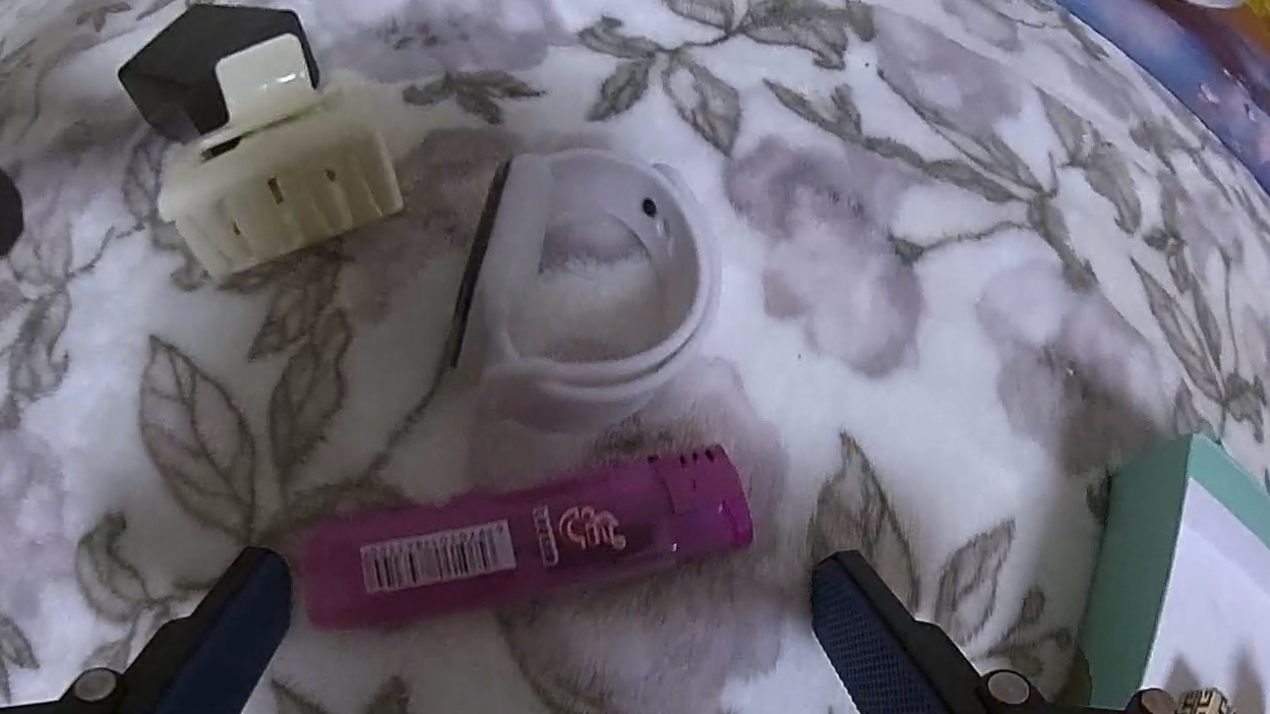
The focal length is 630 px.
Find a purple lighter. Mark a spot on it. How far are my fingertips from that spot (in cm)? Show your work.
Where the fingertips would meet: pixel (550, 540), depth ≈ 12.9 cm
Purple lighter: pixel (525, 543), depth ≈ 10.4 cm
Ahead = object depth - fingertip depth = 10.4 - 12.9 = -2.5 cm
Right of the fingertips ≈ -0.4 cm
Down from the fingertips ≈ -0.7 cm
Straight-line distance = √(ahead² + right² + down²) = √((-2.5)² + (-0.4)² + (-0.7)²) = 2.6 cm
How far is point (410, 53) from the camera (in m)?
0.171
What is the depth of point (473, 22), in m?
0.174
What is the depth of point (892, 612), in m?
0.083
